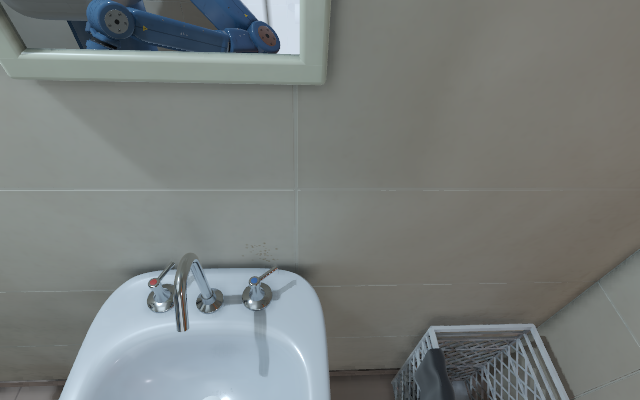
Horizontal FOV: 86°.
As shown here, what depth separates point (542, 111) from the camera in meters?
0.481

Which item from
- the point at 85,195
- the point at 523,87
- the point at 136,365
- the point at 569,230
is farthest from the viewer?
the point at 569,230

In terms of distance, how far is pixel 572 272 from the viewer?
2.726 ft

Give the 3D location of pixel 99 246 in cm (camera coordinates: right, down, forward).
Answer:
(-42.9, 9.0, 67.0)

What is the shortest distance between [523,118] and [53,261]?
35.05 inches

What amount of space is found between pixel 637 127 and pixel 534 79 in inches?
8.24

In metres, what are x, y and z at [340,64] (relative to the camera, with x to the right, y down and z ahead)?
(0.025, -0.164, 0.417)

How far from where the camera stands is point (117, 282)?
77.4 centimetres

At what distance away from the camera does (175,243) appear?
674 millimetres

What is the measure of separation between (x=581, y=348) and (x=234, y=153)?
103.3 centimetres

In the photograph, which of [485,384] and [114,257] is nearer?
[114,257]

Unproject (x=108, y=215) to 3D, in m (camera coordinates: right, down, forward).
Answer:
(-0.370, 0.027, 0.604)

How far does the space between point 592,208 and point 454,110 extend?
1.301 ft

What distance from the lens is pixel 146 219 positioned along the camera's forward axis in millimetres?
616

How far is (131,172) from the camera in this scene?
1.744 ft

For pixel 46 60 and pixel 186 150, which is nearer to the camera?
pixel 46 60

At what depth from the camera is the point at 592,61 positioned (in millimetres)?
428

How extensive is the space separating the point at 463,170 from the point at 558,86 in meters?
0.168

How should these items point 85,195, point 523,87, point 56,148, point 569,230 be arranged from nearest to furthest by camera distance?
point 523,87 < point 56,148 < point 85,195 < point 569,230

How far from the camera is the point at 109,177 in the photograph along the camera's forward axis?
0.537 m

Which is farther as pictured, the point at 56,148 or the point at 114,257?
the point at 114,257

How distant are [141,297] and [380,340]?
2.440 feet

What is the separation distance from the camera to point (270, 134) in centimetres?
49.0
